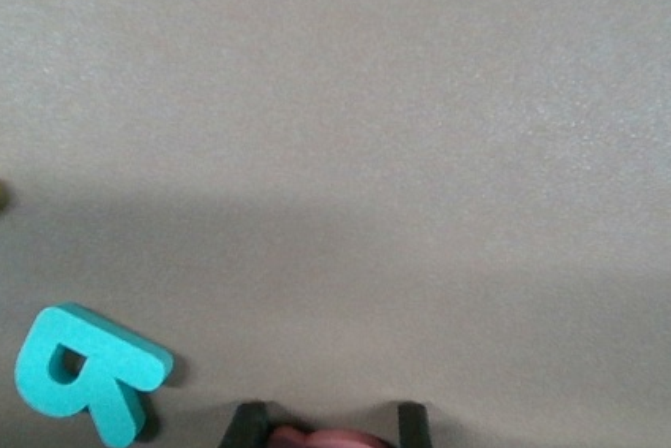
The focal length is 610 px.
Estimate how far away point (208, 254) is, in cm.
15.5
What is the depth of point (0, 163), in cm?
15.4
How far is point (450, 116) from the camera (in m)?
0.155
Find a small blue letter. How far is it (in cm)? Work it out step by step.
Pixel: (124, 364)
Edges: (26, 341), (137, 398)
Size in the image = √((137 − 26)² + (398 − 341)²) = 125 px
Physical size ≈ 3.0 cm
Distance from the camera = focal length × physical size / size in the image = 610 × 3.0 / 125 = 14.6 cm
